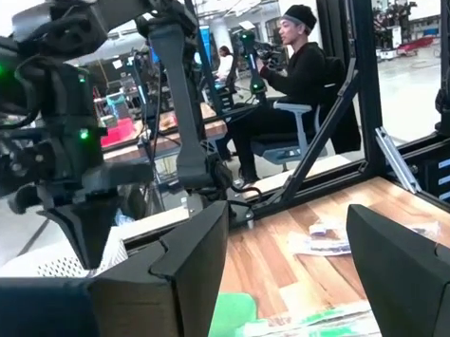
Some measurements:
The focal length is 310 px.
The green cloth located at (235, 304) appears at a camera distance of 0.431 metres.
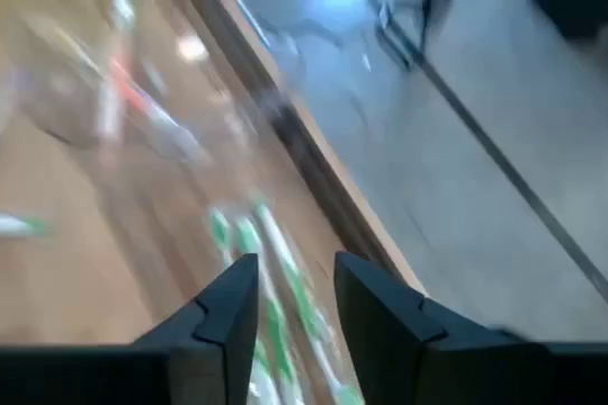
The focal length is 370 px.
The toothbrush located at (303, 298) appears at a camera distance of 0.270 metres.
